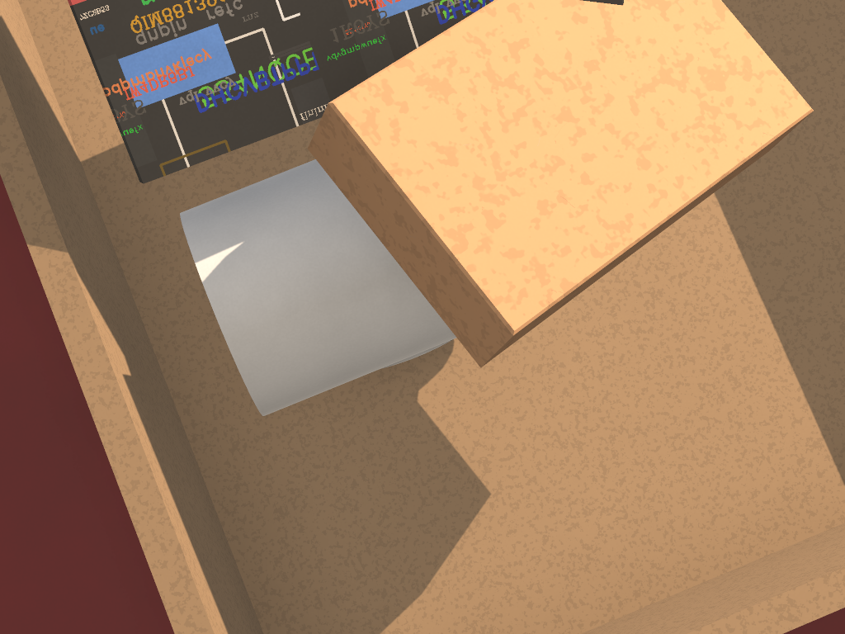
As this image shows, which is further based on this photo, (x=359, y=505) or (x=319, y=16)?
(x=359, y=505)

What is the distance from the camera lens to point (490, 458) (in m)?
0.560

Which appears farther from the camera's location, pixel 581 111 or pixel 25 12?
pixel 25 12

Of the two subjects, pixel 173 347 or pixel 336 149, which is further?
pixel 173 347

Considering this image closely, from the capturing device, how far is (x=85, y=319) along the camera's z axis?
0.448m

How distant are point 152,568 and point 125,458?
0.033 m

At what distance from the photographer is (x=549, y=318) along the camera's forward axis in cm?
56.8

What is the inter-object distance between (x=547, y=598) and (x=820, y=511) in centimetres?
10.5

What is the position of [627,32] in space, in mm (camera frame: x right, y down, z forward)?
(62, -85, 458)

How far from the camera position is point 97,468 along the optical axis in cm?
56.1

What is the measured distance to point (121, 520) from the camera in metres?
0.559

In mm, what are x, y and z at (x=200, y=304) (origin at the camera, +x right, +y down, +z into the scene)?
(-82, -5, 567)

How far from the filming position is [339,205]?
0.470m

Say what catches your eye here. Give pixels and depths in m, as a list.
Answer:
- box [549, 148]: 0.438 m

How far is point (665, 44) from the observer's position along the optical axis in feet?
1.511

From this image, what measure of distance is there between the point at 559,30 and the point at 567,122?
0.030m

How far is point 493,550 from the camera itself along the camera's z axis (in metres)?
0.555

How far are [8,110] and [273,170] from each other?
13.6 cm
